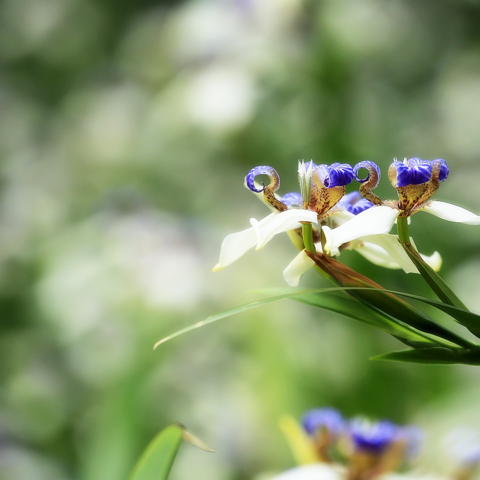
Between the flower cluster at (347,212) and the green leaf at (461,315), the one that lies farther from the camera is the flower cluster.
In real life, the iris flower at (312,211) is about 8 cm long.
